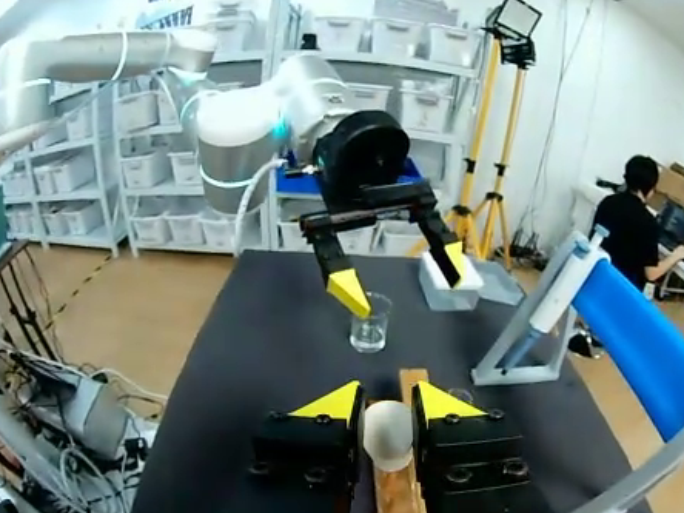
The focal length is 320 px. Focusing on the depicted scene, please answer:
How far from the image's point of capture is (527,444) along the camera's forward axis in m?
0.347

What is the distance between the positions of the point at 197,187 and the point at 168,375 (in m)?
1.208

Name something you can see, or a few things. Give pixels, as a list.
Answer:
- whitish stopper (387, 435)

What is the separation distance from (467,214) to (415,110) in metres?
0.693

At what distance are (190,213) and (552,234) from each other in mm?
2968

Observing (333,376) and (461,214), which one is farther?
(461,214)

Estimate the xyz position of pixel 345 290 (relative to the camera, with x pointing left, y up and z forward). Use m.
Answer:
(-0.003, -0.025, 0.246)

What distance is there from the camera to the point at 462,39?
1421 millimetres

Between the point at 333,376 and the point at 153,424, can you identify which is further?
the point at 153,424

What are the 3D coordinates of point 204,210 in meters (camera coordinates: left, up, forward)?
(0.974, 0.324, 2.129)

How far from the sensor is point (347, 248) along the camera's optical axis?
7.032ft

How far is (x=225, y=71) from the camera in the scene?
1953 mm

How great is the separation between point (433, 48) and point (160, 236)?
2.129m

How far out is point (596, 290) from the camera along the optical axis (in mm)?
277

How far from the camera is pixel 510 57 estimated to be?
5.201 ft

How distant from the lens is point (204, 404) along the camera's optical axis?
411mm

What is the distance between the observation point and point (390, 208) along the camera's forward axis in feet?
1.007

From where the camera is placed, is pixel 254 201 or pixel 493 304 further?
pixel 493 304
